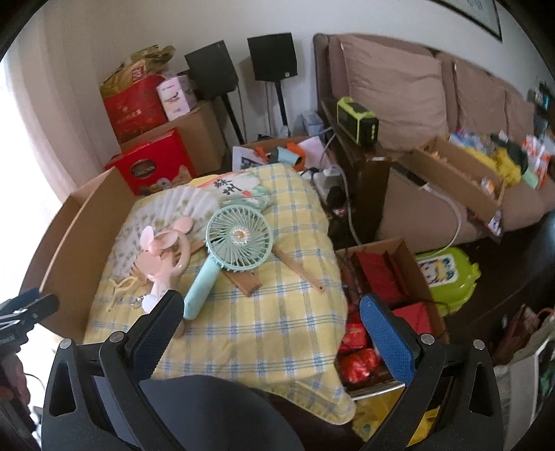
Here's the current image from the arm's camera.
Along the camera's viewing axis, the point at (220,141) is 89 cm out.
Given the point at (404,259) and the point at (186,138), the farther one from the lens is the point at (186,138).
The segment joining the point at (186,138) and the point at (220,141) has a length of 21 cm.
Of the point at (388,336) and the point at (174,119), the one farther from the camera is the point at (174,119).
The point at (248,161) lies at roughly 75 cm from the camera.
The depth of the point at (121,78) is 49 cm.
